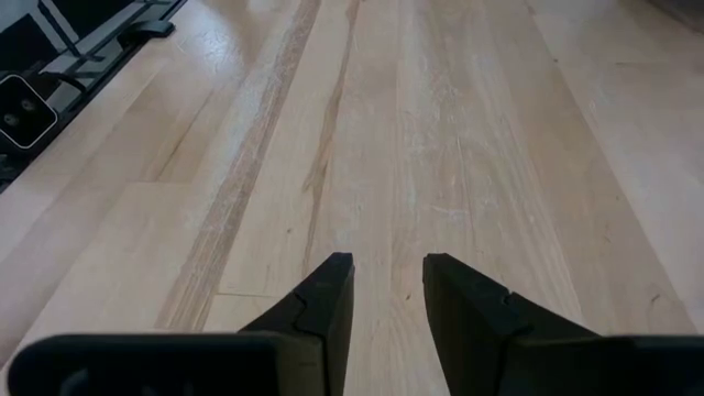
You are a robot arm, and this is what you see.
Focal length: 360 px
Prompt: what's the real distance the spot at pixel (465, 337) to the spot at pixel (77, 23)
Measure in m. No need to be exact.
Response: 2.78 metres

Prompt: Depth to the spot at pixel (616, 289), please. Measure in m. No need to be exact.
Response: 0.17 metres

Prompt: Of the spot at pixel (230, 17) and the spot at pixel (465, 337), which is a longer way from the camera?
Response: the spot at pixel (230, 17)

Prompt: Please tell me the depth of the spot at pixel (185, 238) as seen from the camera. Measure in m. No need to be exact.
Response: 0.21 metres

Prompt: Less than 0.18 metres between the lens and the spot at pixel (562, 72)? Yes or no?
Response: no

Prompt: Say whether the spot at pixel (77, 23) sits closer to the lens than the spot at pixel (662, 219) does. Yes or no?
Response: no

Prompt: Give me the direct distance from the spot at pixel (616, 289) to the spot at pixel (662, 219). Measure in m. No need to be exact.
Response: 0.06 metres

